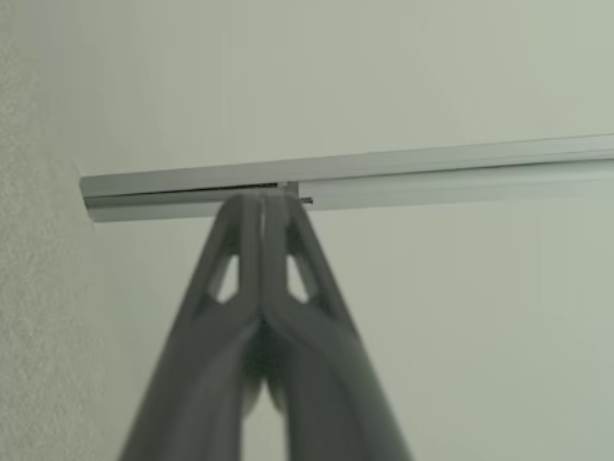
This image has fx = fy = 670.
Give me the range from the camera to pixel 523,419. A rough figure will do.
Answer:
Approximately 75 centimetres.
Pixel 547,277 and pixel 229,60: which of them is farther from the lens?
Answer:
I'd go with pixel 547,277.
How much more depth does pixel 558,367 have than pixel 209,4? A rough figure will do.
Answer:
16 centimetres, approximately.
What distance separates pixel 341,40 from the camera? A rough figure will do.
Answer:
I'd say 57 centimetres.
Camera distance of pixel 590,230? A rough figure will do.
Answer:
Close to 67 centimetres.
